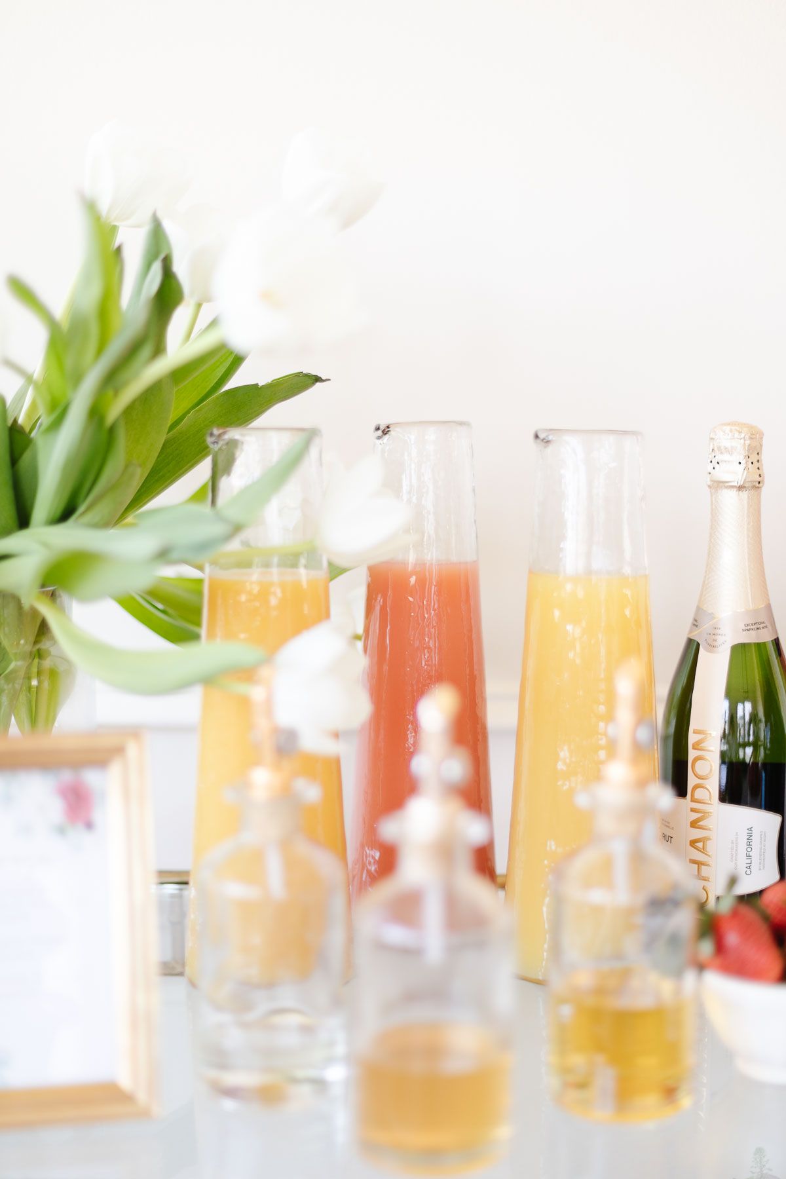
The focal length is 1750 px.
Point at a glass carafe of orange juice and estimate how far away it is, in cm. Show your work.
Position in the image: (572, 657)
Opposite edges: (529, 978), (604, 430)
Apparent size = sqrt((604 - 529)^2 + (978 - 430)^2) = 553 px
Physical size ≈ 33.0 cm
Distance from the camera = focal length * physical size / apparent size = 1750 * 33.0 / 553 = 104.4 cm
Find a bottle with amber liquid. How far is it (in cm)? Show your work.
Position in the image: (623, 944)
Opposite edges: (620, 1118), (631, 661)
Apparent size = sqrt((631 - 620)^2 + (1118 - 661)^2) = 457 px
Physical size ≈ 22.5 cm
Distance from the camera = focal length * physical size / apparent size = 1750 * 22.5 / 457 = 86.2 cm
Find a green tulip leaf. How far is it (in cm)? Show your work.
Position in the image: (147, 663)
Opposite edges: (58, 642), (261, 663)
Apparent size = sqrt((261 - 58)^2 + (663 - 642)^2) = 204 px
Physical size ≈ 10.5 cm
Distance from the camera = focal length * physical size / apparent size = 1750 * 10.5 / 204 = 90.1 cm
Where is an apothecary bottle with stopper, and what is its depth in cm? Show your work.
Position in the image: (435, 974)
Opposite edges: (431, 1168), (439, 688)
Apparent size = sqrt((439 - 431)^2 + (1168 - 688)^2) = 480 px
Physical size ≈ 22.4 cm
Distance from the camera = focal length * physical size / apparent size = 1750 * 22.4 / 480 = 81.7 cm
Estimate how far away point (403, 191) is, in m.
1.26
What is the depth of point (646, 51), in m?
1.26
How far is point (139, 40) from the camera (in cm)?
124.9
